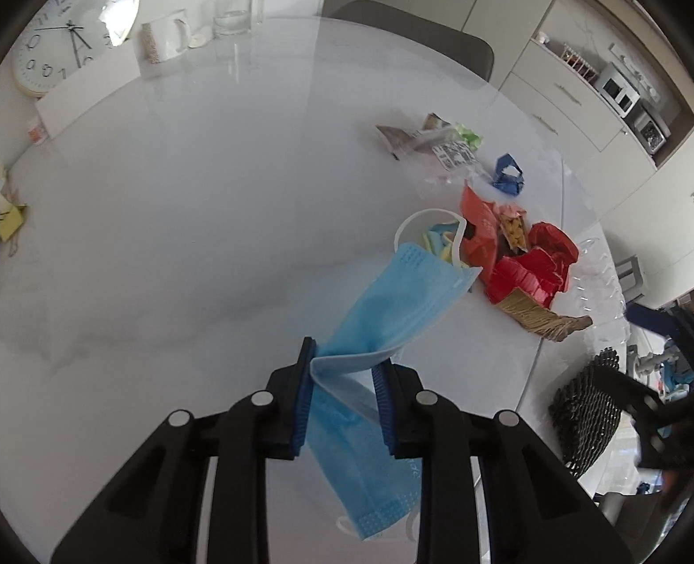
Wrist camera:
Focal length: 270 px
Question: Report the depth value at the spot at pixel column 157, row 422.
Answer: about 12.5 centimetres

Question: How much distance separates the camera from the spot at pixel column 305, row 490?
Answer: about 13.0 centimetres

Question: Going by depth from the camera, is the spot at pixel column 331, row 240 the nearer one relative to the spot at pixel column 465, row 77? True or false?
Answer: true

